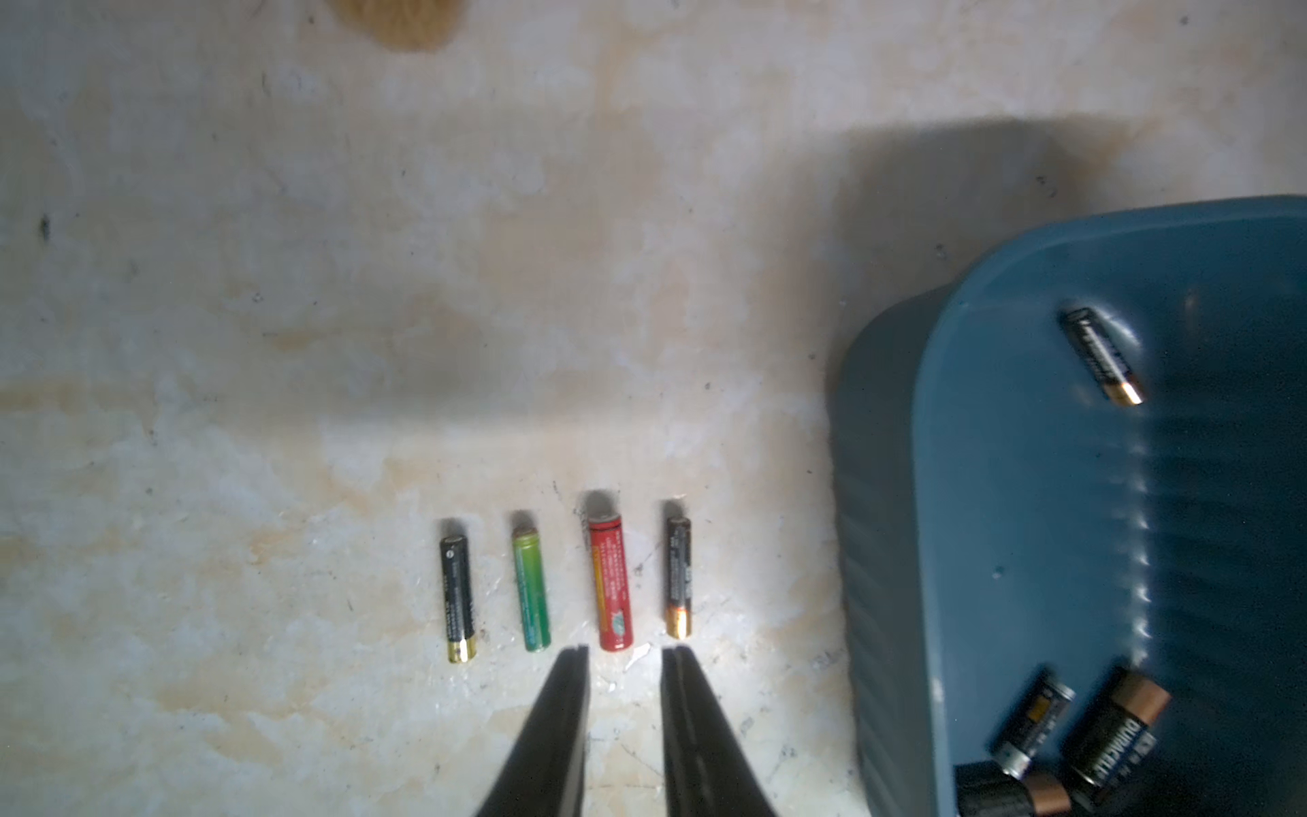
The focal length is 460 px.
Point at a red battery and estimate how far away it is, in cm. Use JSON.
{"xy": [606, 529], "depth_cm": 16.9}
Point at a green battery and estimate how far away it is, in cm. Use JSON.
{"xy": [528, 559], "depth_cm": 17.1}
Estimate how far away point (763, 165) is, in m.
0.18
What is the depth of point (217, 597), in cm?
16.9
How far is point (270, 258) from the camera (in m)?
0.17
